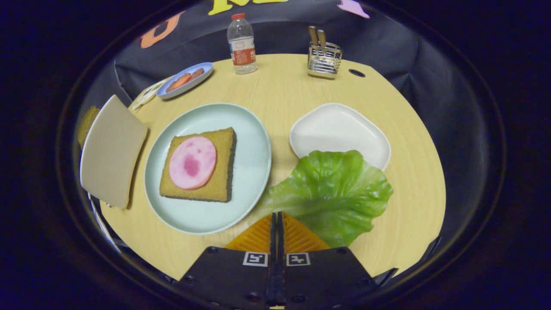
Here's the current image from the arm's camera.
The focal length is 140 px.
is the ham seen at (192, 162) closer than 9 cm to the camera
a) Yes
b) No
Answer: b) No
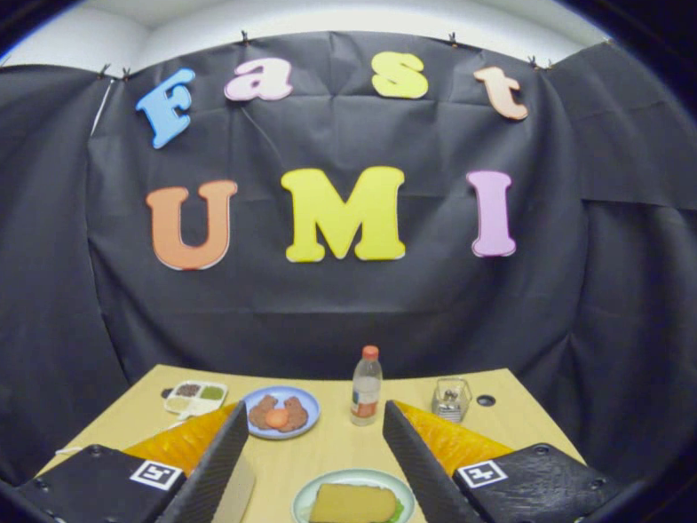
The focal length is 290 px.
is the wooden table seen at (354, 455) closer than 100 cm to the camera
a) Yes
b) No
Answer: a) Yes
